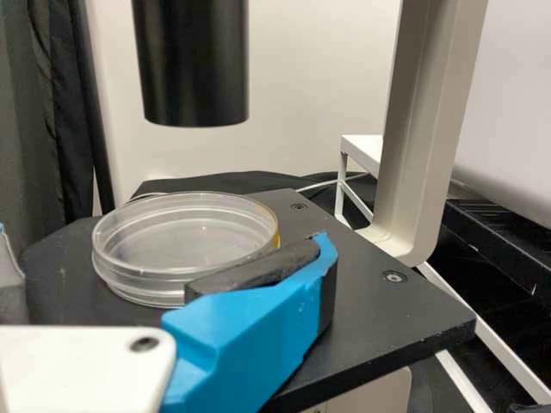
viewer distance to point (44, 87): 77.6 cm.
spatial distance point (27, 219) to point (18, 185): 7.7 cm.
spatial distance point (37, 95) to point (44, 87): 2.2 cm.
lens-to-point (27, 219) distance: 80.9 cm.
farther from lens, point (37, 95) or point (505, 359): Point (37, 95).
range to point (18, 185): 77.5 cm.
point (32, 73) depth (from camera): 75.8 cm.
